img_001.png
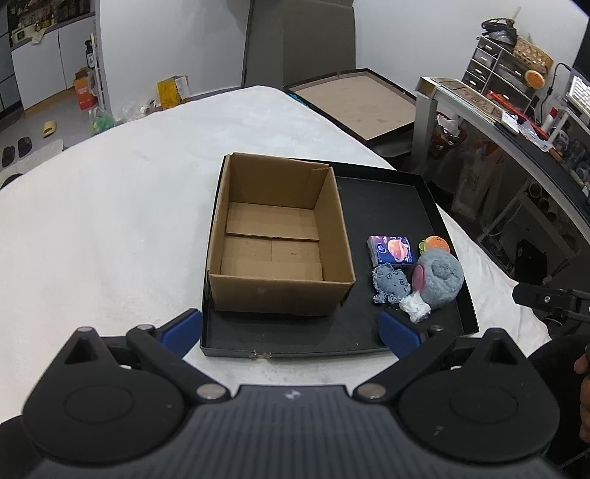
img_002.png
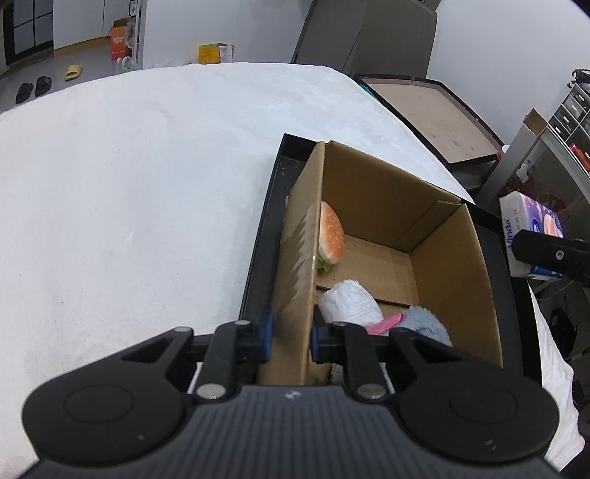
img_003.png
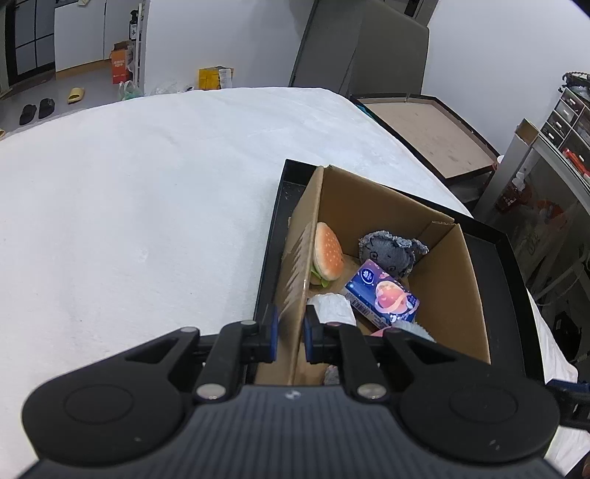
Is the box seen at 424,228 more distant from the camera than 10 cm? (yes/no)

Yes.

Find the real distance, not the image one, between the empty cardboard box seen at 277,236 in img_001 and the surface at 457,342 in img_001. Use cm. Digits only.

33.4

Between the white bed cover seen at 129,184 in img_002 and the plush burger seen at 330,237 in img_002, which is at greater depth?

white bed cover

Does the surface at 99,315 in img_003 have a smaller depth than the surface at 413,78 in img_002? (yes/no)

Yes.

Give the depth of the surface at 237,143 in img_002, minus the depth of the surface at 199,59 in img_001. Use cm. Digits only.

-95.6

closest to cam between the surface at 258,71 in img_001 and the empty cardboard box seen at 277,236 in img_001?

empty cardboard box seen at 277,236 in img_001

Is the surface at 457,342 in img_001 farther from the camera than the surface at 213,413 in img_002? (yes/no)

Yes.

